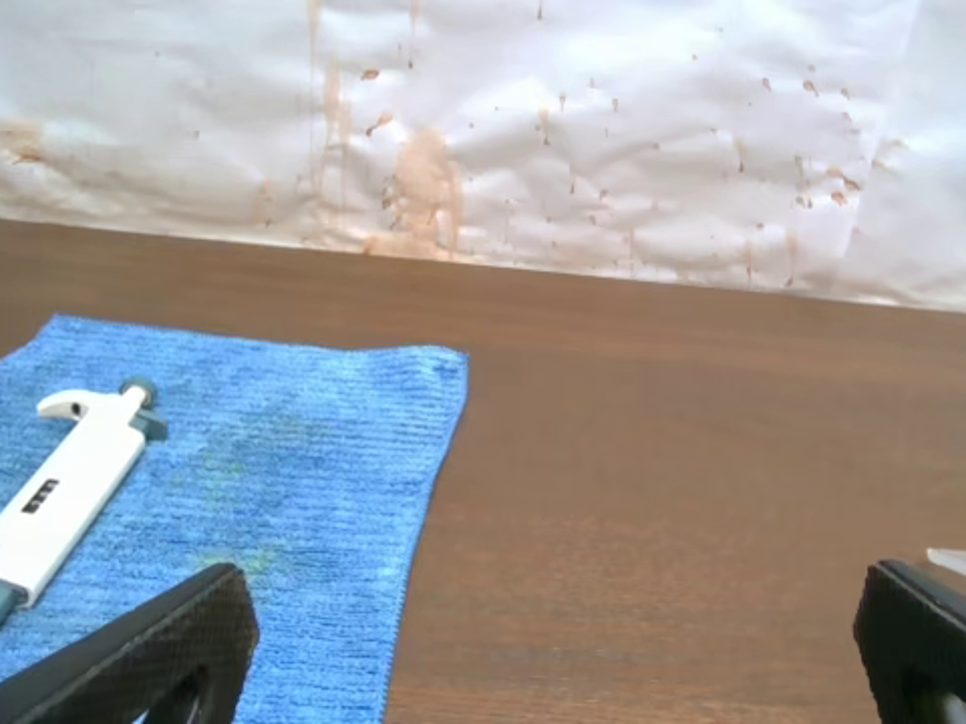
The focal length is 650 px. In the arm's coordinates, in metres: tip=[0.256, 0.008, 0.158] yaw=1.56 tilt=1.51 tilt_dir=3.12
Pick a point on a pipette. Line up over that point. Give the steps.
Pipette: pixel (47, 499)
Where the gripper would land: below the picture
Offset right in the picture ~ -0.218 m
Offset up in the picture ~ 0.142 m
Picture right, in the arm's axes = (cos(yaw), sin(yaw)) = (cos(1.56), sin(1.56)) = (0.011, 1.000)
Picture up, in the arm's axes = (-sin(yaw), cos(yaw)) = (-1.000, 0.011)
Move = offset right * picture right + offset up * picture up = -0.218 * (0.011, 1.000) + 0.142 * (-1.000, 0.011) = (-0.144, -0.216) m
Goal = tip + move = (0.256, 0.008) + (-0.144, -0.216) = (0.112, -0.208) m
Distance to move = sqrt((-0.144)**2 + (-0.216)**2) = 0.260 m
Already lined up (within 0.02 m)? 0.260 >= 0.02, so no
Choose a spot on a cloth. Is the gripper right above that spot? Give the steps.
Cloth: pixel (292, 483)
Where the gripper would land: below the picture
Offset right in the picture ~ -0.127 m
Offset up in the picture ~ 0.192 m
Picture right, in the arm's axes = (cos(yaw), sin(yaw)) = (cos(1.56), sin(1.56)) = (0.011, 1.000)
Picture up, in the arm's axes = (-sin(yaw), cos(yaw)) = (-1.000, 0.011)
Move = offset right * picture right + offset up * picture up = -0.127 * (0.011, 1.000) + 0.192 * (-1.000, 0.011) = (-0.193, -0.125) m
Goal = tip + move = (0.256, 0.008) + (-0.193, -0.125) = (0.063, -0.117) m
Distance to move = sqrt((-0.193)**2 + (-0.125)**2) = 0.230 m
Lined up (within 0.02 m)? 0.230 >= 0.02, so no
